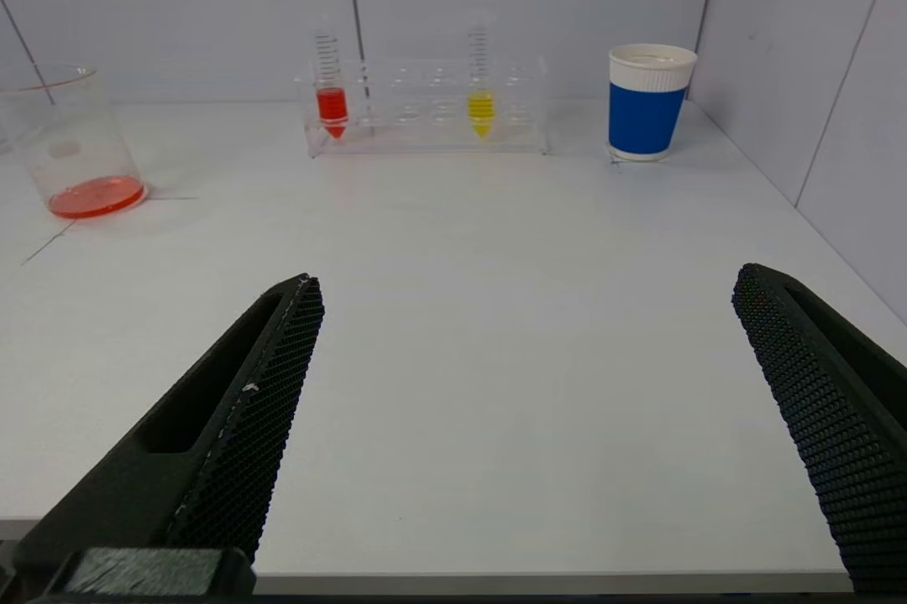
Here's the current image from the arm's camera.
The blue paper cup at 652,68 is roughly 0.06 metres across.
